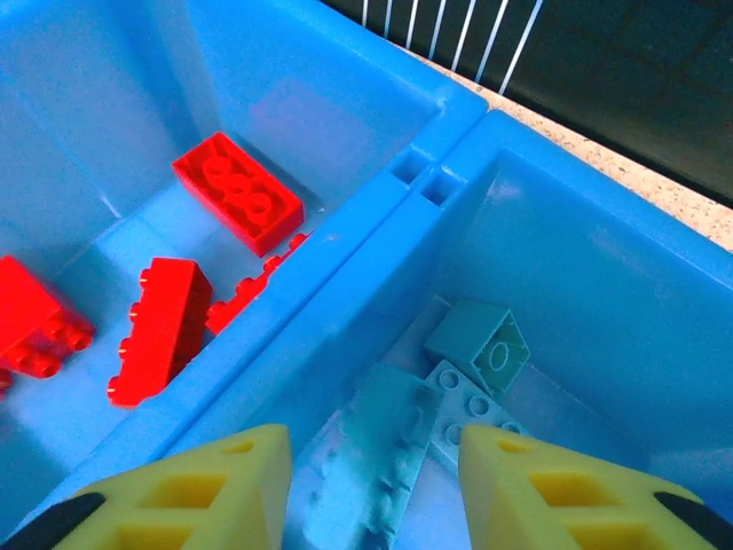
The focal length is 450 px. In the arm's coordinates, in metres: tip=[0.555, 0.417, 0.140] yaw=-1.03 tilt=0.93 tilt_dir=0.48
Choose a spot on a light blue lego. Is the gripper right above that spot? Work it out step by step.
Light blue lego: at (360, 504)
Going straight down, the gripper lands at: (358, 471)
Offset right in the image ~ 0.001 m
Offset up in the image ~ -0.011 m
Image right, in the arm's axes = (cos(yaw), sin(yaw)) = (cos(-1.03), sin(-1.03)) = (0.515, -0.857)
Image up, in the arm's axes = (-sin(yaw), cos(yaw)) = (0.857, 0.515)
Move = offset right * image right + offset up * image up = 0.001 * (0.515, -0.857) + (-0.011) * (0.857, 0.515) = (-0.009, -0.007) m
Target = tip + move = (0.555, 0.417) + (-0.009, -0.007) = (0.546, 0.410) m
Length of the move = sqrt((-0.009)**2 + (-0.007)**2) = 0.011 m
Lined up (within 0.02 m)? 0.011 < 0.02, so yes
